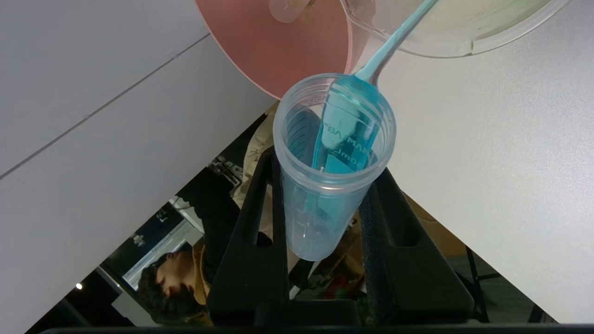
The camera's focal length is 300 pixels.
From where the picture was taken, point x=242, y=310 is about 6.5 cm away.
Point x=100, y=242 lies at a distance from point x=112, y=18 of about 44.2 cm.
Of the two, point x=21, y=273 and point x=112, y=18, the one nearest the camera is point x=112, y=18.
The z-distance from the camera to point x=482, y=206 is 30.4 cm.
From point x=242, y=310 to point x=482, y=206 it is 31.1 cm.
